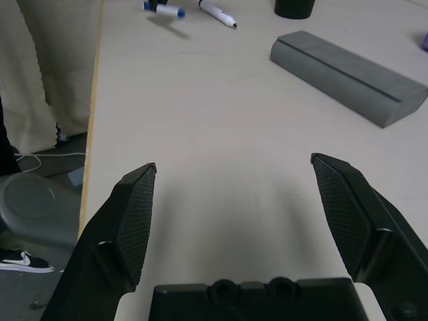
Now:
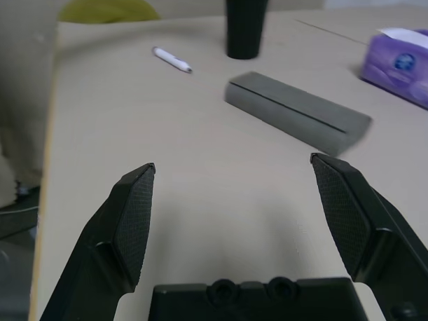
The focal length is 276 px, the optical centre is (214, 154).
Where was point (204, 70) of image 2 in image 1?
[251, 27]
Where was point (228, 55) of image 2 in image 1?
[277, 13]
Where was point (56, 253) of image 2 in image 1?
[103, 184]
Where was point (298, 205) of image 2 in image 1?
hidden
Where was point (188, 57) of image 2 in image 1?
[235, 12]
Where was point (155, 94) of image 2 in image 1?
[199, 47]
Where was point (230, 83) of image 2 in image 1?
[279, 41]
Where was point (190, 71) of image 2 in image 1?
[235, 26]
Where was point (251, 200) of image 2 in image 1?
[291, 159]
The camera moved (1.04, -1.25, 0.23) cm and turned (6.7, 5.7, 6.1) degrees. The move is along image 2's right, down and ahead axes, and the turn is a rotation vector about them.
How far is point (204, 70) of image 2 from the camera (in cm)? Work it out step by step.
In image 1: (251, 27)
Lens distortion: small
Without the rotation = (251, 27) rotated by (-6.7, -5.7, -6.1) degrees = (211, 63)
Shift in x = 211 − 204 = 7 px, too small to triangulate
Depth by eye ≈ 43.8 cm
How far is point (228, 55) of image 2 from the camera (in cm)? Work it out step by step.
In image 1: (277, 13)
Lens distortion: small
Without the rotation = (277, 13) rotated by (-6.7, -5.7, -6.1) degrees = (234, 49)
Shift in x = 234 − 228 = 6 px, too small to triangulate
Depth by eye ≈ 49.4 cm
